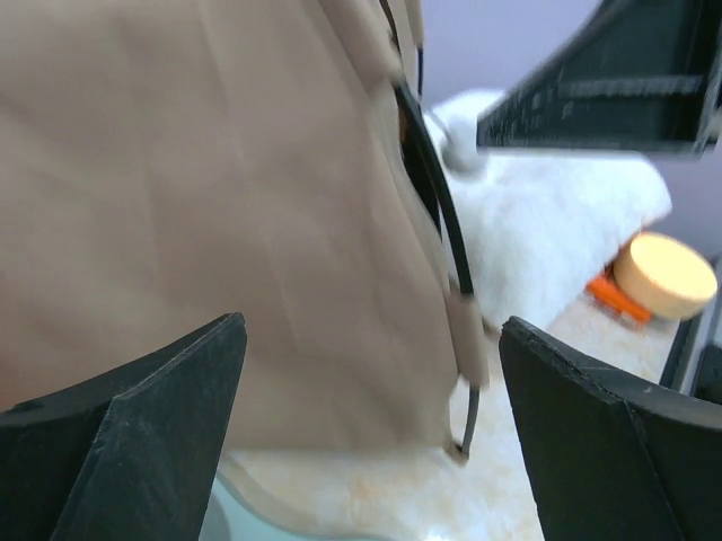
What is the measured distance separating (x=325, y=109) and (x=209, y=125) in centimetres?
5.6

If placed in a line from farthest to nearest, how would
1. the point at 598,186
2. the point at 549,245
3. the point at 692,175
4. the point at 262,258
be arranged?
1. the point at 692,175
2. the point at 598,186
3. the point at 549,245
4. the point at 262,258

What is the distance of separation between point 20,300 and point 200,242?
97 millimetres

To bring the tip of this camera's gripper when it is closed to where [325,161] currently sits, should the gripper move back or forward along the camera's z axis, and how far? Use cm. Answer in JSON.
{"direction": "forward", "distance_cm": 6.5}

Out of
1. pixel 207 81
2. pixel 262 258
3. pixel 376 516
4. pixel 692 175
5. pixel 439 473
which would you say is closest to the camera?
pixel 207 81

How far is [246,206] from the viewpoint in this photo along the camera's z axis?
22.3 cm

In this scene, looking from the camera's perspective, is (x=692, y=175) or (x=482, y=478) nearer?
(x=482, y=478)

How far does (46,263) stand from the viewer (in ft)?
0.731

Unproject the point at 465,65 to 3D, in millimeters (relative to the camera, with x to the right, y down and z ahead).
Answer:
(171, -357, 762)

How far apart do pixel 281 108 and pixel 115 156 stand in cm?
8.6

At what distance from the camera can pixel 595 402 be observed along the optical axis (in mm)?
85

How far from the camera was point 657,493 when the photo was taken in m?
0.067

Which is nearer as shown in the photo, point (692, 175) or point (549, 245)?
point (549, 245)

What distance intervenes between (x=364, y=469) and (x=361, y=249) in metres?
0.220

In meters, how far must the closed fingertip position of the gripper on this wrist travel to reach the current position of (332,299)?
0.100

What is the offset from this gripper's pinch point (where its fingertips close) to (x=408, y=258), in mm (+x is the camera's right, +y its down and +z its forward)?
(21, -26, 79)

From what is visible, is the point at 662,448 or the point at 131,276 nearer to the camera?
the point at 662,448

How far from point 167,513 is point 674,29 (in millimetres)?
214

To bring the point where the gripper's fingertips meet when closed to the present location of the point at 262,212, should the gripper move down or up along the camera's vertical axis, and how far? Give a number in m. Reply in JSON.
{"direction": "up", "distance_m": 0.049}

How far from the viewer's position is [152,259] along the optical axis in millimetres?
234

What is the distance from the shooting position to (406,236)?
22.4cm

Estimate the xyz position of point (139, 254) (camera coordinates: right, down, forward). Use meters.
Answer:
(-0.121, -0.009, 0.233)

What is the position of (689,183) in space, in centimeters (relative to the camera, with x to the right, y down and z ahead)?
(47.2, -12.9, 63.7)

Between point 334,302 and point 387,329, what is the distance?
1.37 inches

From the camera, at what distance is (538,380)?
114 mm

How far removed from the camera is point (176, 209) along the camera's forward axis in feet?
0.729

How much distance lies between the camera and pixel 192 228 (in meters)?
0.226
